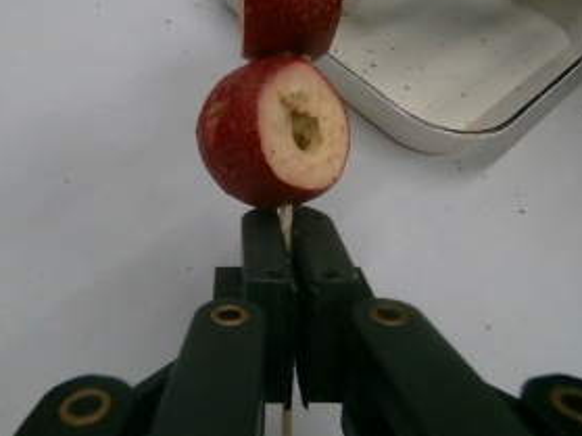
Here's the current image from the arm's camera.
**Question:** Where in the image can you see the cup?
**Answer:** I don't see any cup in this image.

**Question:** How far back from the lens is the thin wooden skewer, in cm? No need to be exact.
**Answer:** 9 centimetres

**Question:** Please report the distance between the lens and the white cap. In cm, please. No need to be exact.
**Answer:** I don't see the white cap anywhere in the frame.

